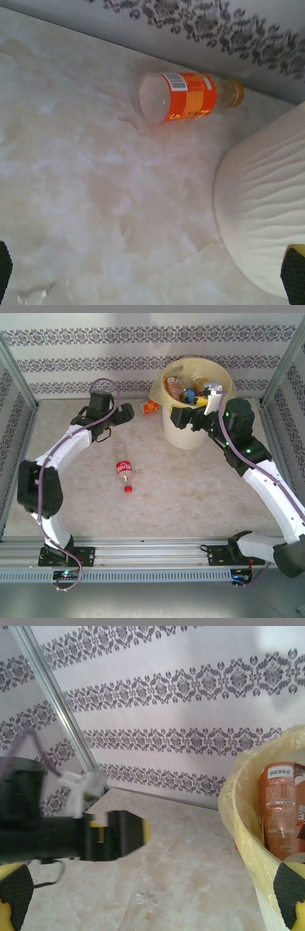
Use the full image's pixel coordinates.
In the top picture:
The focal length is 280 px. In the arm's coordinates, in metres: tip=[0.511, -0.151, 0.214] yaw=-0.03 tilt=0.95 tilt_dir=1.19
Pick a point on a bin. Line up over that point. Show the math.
Bin: pixel (289, 196)
Where the gripper would land: (51, 267)
Error right in the image ≈ 0.175 m
Error up in the image ≈ 0.059 m
Image right, in the arm's axes = (cos(yaw), sin(yaw)) = (cos(-0.03), sin(-0.03)) = (1.000, -0.030)
Image up, in the arm's axes = (-sin(yaw), cos(yaw)) = (0.030, 1.000)
Move = error right × image right + error up × image up = 0.175 × (1.000, -0.030) + 0.059 × (0.030, 1.000) = (0.177, 0.054) m
Goal = tip + move = (0.511, -0.151) + (0.177, 0.054) = (0.688, -0.097) m
Distance to move = √(0.177² + 0.054²) = 0.185 m
Lined up already (within 0.02 m)? 0.185 ≥ 0.02, so no
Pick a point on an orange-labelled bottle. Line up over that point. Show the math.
Orange-labelled bottle: pixel (187, 98)
Where the gripper would land: (51, 267)
Error right in the image ≈ 0.114 m
Error up in the image ≈ 0.180 m
Image right, in the arm's axes = (cos(yaw), sin(yaw)) = (cos(-0.03), sin(-0.03)) = (1.000, -0.030)
Image up, in the arm's axes = (-sin(yaw), cos(yaw)) = (0.030, 1.000)
Move = error right × image right + error up × image up = 0.114 × (1.000, -0.030) + 0.180 × (0.030, 1.000) = (0.119, 0.177) m
Goal = tip + move = (0.511, -0.151) + (0.119, 0.177) = (0.630, 0.026) m
Distance to move = √(0.119² + 0.177²) = 0.213 m
Lined up already (within 0.02 m)? 0.213 ≥ 0.02, so no
